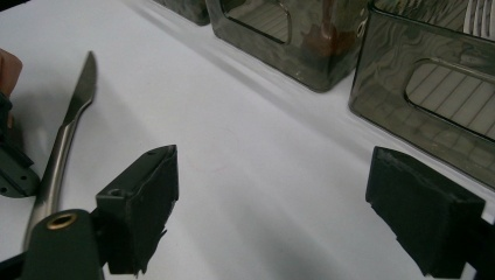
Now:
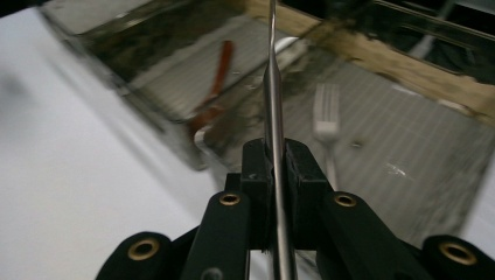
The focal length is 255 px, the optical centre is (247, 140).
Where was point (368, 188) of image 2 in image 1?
out of view
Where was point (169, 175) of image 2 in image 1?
[287, 98]
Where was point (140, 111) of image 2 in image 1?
[250, 28]
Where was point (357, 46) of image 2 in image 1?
out of view
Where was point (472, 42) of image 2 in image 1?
out of view
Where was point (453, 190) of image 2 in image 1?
out of view
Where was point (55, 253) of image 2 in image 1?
hidden
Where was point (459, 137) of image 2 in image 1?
out of view
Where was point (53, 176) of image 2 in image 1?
[152, 102]
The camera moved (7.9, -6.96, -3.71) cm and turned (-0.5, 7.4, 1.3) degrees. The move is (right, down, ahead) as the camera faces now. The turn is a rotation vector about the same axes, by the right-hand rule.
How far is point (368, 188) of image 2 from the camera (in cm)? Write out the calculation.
Match in image 1: out of view, so can't triangulate
Estimated depth ≈ 22.8 cm
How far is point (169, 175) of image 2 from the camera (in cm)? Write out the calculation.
Match in image 1: (287, 98)
Lens distortion: small
Without the rotation = (287, 98) rotated by (0.5, -7.4, -1.3) degrees = (253, 96)
Disparity in x = 253 - 169 = 84 px
Pixels from centre = 253 - 247 = 6 px
Depth = (focal length · move right - pixels from centre · move ahead) / disparity = (255 · 7.9 - 6 · (-3.71)) / 84 = (2014.5 - (-22.26)) / 84 = 2036.76 / 84 = 24.2 cm
